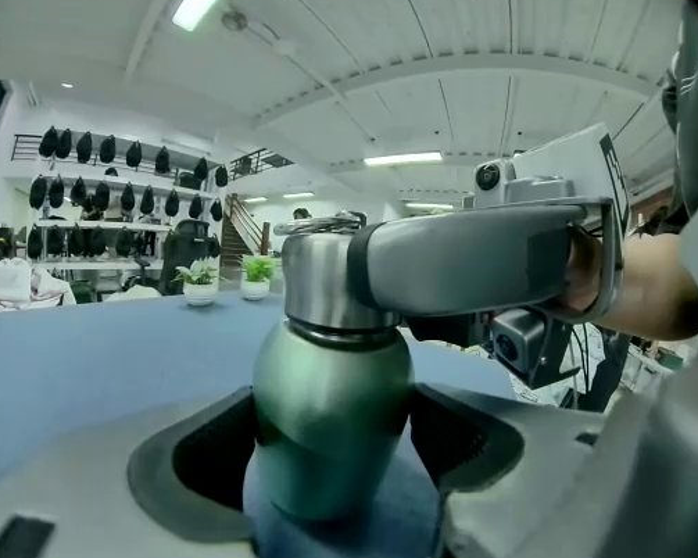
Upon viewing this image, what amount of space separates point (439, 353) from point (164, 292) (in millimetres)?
1996

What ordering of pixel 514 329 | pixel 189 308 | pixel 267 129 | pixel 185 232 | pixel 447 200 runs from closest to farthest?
pixel 514 329
pixel 189 308
pixel 185 232
pixel 267 129
pixel 447 200

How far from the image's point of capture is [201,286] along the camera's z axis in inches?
13.08

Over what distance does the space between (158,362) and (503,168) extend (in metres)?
0.344

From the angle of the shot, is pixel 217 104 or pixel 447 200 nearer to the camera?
pixel 217 104

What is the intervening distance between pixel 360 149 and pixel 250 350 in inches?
163.49

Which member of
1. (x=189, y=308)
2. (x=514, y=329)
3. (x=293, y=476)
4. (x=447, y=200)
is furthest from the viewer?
(x=447, y=200)

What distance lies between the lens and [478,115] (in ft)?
6.718

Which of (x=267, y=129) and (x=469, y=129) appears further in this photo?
(x=267, y=129)

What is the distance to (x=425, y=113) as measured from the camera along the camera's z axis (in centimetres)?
225.6

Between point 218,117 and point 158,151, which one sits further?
point 218,117

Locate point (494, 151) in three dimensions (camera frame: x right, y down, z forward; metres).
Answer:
(2.339, -2.013, 2.719)

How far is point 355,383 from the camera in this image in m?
0.073

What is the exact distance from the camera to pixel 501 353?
11.7cm

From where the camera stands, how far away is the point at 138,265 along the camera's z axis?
1401 mm

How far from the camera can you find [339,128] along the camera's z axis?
9.504 feet

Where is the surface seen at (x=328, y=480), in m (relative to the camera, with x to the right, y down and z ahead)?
(-0.008, 0.101, 0.079)

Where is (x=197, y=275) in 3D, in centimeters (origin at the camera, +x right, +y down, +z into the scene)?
(-27.3, -0.8, 32.3)

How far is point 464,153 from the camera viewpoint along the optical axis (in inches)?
119.46

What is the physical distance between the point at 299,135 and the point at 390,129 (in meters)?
1.550

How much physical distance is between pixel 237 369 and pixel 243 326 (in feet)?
0.396

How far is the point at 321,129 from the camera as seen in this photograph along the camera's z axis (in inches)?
117.26

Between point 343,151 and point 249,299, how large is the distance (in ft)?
13.550
